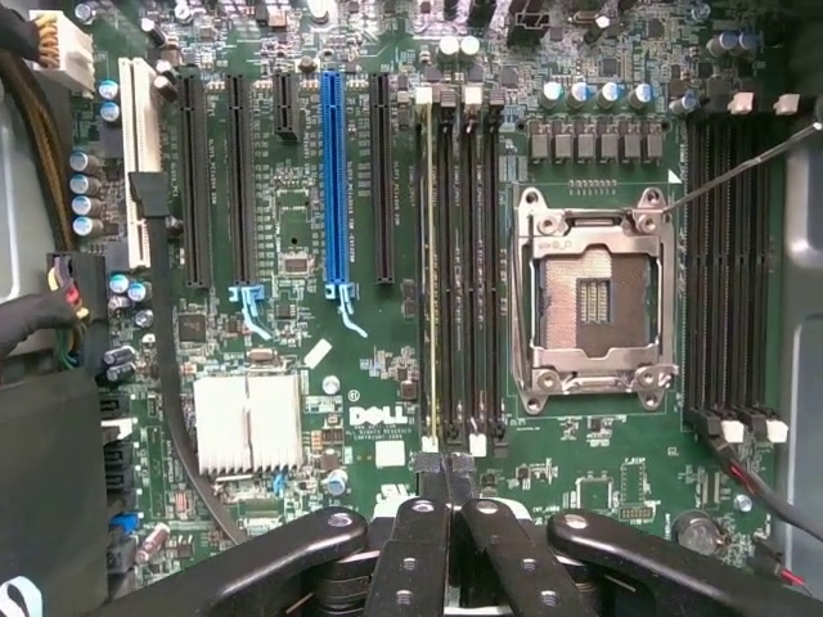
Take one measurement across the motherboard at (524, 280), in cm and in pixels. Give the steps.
Physical size ~ 30.4 cm
Edges: (110, 293), (778, 273)
Size in pixels = sqrt((778 - 110)**2 + (293 - 273)**2) = 668 px
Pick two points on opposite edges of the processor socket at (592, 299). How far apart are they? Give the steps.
Physical size ~ 8.3 cm
Edges: (592, 210), (593, 394)
Size in pixels = sqrt((593 - 592)**2 + (394 - 210)**2) = 184 px
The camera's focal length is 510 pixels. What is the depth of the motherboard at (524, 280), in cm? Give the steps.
Distance = focal length * physical size / size in pixels = 510 * 30.4 / 668 = 23.2 cm
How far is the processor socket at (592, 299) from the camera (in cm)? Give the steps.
Distance = focal length * physical size / size in pixels = 510 * 8.3 / 184 = 23.0 cm
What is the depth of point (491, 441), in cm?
22.4
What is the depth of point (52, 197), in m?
0.212
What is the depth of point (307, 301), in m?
0.228
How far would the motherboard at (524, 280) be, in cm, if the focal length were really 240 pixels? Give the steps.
Distance = focal length * physical size / size in pixels = 240 * 30.4 / 668 = 10.9 cm
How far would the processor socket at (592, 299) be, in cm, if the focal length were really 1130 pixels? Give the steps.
Distance = focal length * physical size / size in pixels = 1130 * 8.3 / 184 = 51.0 cm
